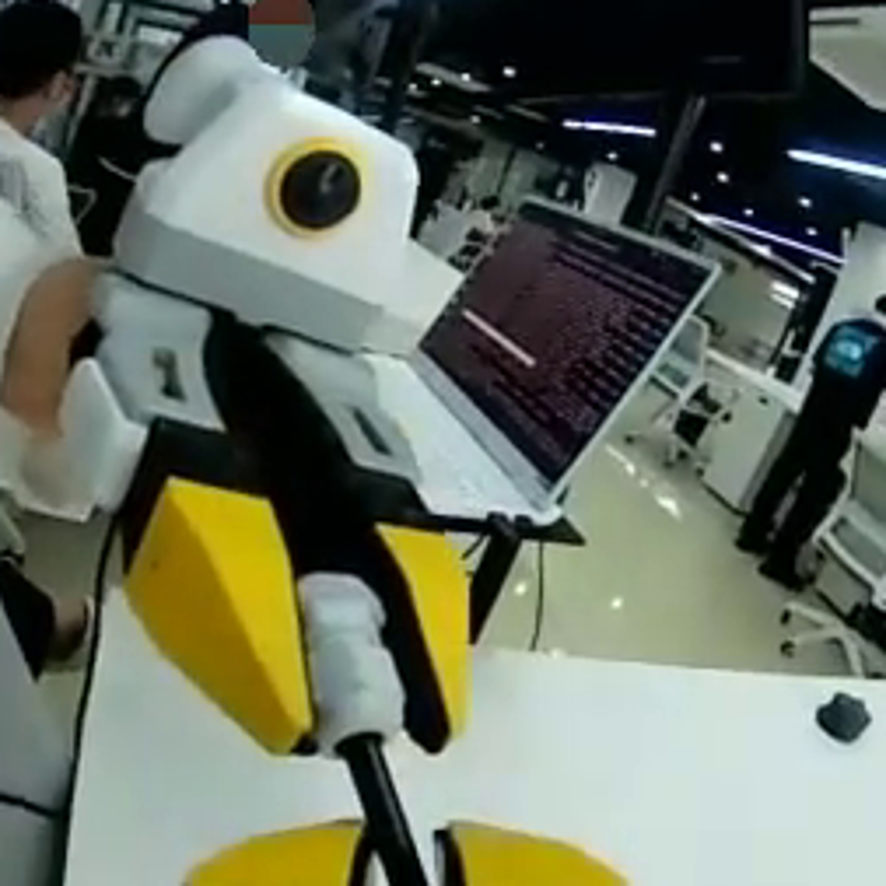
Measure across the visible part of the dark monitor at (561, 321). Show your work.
True size ≈ 22.9 cm
Endpoints: (480, 427), (630, 233)
Size in the image = √((630 - 480)² + (427 - 233)²) = 245 px
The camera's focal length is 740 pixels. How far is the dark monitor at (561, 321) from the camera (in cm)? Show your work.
Distance = focal length · true size / size in the image = 740 · 22.9 / 245 = 69.2 cm
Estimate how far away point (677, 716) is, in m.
0.67
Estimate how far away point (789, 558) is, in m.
3.19
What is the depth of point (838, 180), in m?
4.66
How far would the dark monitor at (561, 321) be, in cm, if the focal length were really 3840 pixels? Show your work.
Distance = focal length · true size / size in the image = 3840 · 22.9 / 245 = 358.9 cm
